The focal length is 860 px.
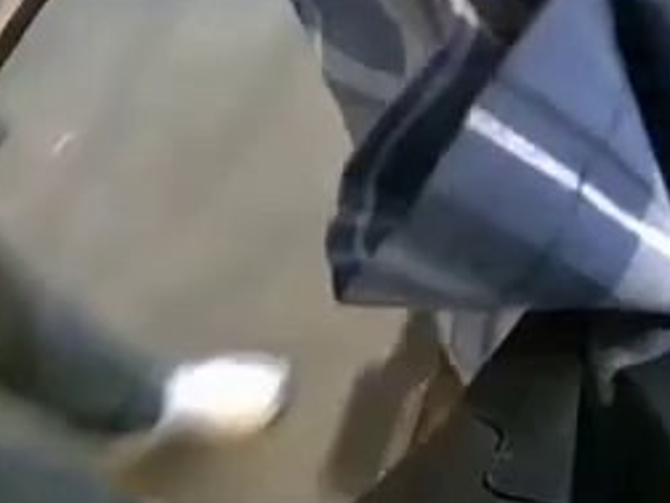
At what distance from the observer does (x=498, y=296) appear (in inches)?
3.78

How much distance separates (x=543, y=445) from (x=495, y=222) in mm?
30

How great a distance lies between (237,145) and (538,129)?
1.62 metres

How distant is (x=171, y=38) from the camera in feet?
6.27

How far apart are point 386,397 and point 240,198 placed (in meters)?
1.32

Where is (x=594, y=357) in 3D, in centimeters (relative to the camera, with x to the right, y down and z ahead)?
(2.6, 1.1, 8.5)

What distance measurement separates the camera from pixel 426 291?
0.329ft

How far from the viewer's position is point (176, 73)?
6.079ft

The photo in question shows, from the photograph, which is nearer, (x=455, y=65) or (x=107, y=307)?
(x=455, y=65)

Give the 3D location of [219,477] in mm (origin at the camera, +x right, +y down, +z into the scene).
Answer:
(-160, 328, 1344)

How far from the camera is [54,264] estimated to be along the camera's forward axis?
1718mm

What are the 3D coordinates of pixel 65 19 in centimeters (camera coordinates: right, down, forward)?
(-60.0, -53.0, 207.7)

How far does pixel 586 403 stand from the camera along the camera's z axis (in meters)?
0.08

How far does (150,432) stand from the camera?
4.326 feet

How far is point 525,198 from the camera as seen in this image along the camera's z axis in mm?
89

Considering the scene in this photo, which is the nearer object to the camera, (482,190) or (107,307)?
(482,190)

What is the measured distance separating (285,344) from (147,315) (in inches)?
11.09

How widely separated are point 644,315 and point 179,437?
1342 mm

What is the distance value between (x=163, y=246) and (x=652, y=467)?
159.3cm

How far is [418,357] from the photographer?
12.81 inches
